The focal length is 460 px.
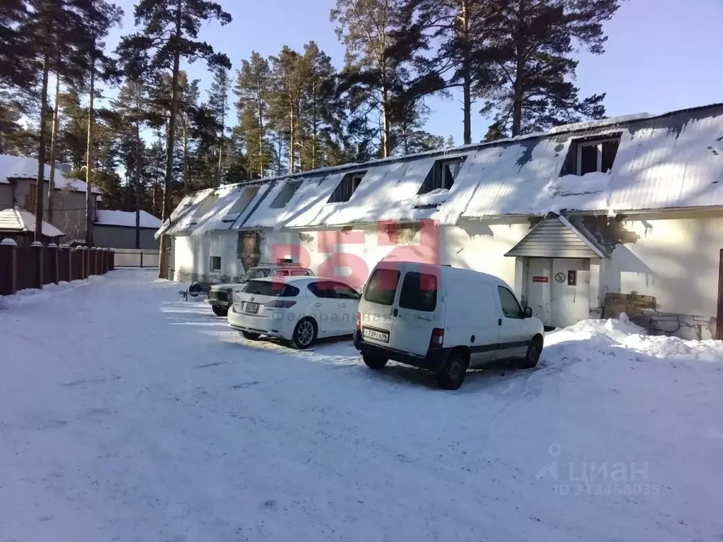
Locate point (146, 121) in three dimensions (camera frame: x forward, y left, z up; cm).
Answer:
(2964, 1377, 961)

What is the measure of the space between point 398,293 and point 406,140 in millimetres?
35099

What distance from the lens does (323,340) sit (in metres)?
11.1

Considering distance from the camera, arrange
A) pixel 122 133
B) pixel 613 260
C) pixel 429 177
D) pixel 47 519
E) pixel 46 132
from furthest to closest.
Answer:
1. pixel 122 133
2. pixel 46 132
3. pixel 429 177
4. pixel 613 260
5. pixel 47 519

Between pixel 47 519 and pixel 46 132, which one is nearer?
pixel 47 519

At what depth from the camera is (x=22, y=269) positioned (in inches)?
725

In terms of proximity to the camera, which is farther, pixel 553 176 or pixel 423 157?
pixel 423 157

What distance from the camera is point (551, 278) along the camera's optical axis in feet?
42.8

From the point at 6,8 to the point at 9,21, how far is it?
131 cm

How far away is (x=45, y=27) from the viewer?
23406 mm

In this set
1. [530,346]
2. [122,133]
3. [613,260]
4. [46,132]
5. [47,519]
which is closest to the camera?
[47,519]

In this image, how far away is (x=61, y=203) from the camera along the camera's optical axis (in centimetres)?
4834

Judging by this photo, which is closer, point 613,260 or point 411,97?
point 613,260

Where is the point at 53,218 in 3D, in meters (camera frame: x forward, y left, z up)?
(46.09, 30.70, 5.24)

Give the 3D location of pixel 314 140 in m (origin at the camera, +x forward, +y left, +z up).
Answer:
(36.53, 3.71, 10.34)

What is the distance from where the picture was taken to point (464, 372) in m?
7.56

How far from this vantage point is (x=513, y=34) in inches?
851

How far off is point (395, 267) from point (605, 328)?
5878 millimetres

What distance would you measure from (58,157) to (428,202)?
47.8 meters

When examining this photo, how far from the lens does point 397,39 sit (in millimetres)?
23609

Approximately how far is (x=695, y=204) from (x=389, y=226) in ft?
29.8

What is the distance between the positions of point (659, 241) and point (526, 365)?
17.1 ft

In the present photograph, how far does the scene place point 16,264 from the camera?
16984mm
